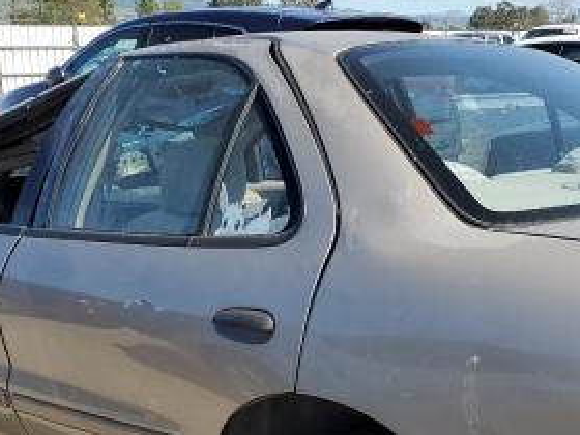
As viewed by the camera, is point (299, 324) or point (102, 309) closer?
point (299, 324)

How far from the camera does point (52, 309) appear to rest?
3.00 m

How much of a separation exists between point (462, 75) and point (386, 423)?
112 centimetres

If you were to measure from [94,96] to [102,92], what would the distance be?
29mm

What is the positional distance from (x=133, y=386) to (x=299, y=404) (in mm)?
561

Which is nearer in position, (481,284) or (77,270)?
(481,284)

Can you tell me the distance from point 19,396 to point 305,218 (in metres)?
1.24

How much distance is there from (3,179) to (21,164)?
0.11 m

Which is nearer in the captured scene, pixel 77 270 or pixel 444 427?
pixel 444 427

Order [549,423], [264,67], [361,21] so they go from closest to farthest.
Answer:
[549,423] < [264,67] < [361,21]

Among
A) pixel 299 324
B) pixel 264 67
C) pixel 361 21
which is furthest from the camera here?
pixel 361 21

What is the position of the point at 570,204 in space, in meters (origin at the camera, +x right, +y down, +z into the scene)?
(0.63, -0.03, 2.36)

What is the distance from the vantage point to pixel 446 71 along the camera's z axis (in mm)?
2850

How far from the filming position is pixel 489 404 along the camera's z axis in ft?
6.47

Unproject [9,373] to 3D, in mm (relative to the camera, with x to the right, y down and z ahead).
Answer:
(-833, 468, 3227)

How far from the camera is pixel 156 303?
105 inches

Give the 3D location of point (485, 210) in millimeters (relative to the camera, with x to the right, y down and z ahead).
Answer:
(423, -16, 2287)

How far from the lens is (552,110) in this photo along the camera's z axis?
2.82m

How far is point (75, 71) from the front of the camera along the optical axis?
9.21 meters

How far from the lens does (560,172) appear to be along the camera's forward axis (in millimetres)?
2567

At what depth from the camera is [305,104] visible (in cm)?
262

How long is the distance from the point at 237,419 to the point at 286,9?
5.15 meters

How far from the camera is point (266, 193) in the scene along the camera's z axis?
263 centimetres
